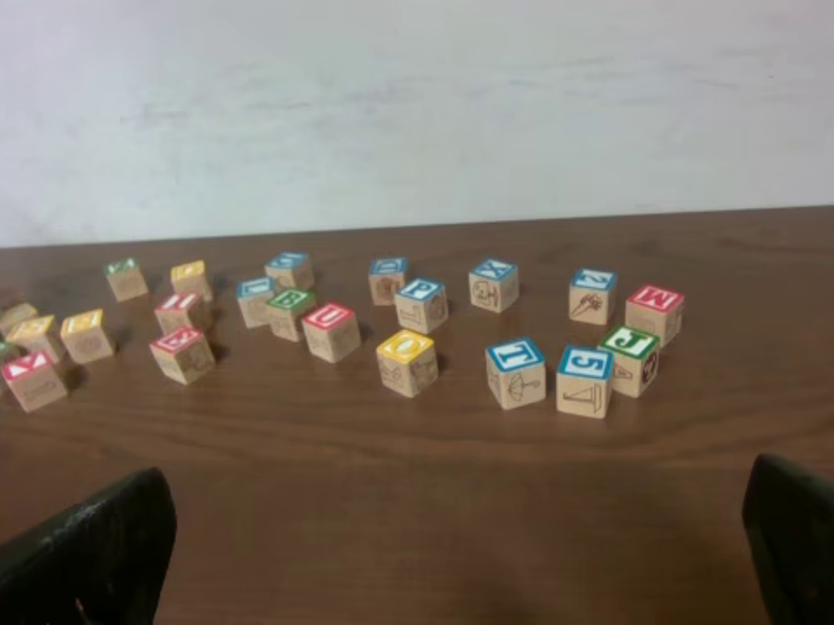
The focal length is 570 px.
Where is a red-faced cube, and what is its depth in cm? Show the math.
Location: (332, 330)
Edges: (323, 307), (341, 358)
Span in pixels = sqrt((341 - 323)^2 + (358 - 307)^2) = 54 px
True span ≈ 4.0 cm
Depth = focal length * true span / span in pixels = 570 * 4.0 / 54 = 42.2 cm
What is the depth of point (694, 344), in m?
0.392
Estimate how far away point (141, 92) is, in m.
0.593
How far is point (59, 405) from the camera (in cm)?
41.5
